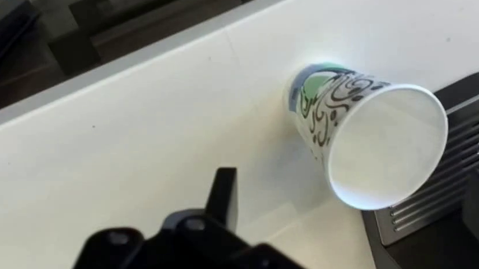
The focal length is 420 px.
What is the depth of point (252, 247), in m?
0.098
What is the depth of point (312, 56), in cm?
35.5
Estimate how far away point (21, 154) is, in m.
0.313
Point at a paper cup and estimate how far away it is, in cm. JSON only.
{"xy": [372, 122], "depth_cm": 33.0}
